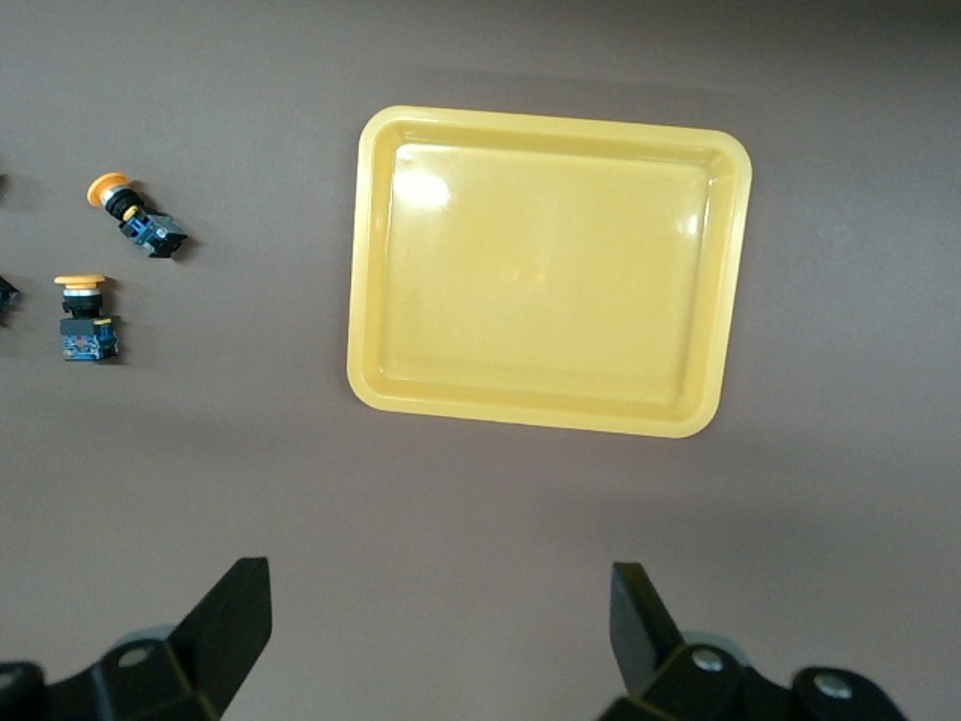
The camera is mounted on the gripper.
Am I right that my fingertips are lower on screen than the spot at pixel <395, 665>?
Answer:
No.
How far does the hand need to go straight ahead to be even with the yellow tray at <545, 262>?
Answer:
Around 0.381 metres.
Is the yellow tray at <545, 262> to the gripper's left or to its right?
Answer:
Right.
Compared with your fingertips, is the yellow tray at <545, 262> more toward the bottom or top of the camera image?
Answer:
Top.
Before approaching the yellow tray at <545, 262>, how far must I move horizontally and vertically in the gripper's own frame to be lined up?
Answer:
Right: 0.070 metres / up: 0.108 metres.
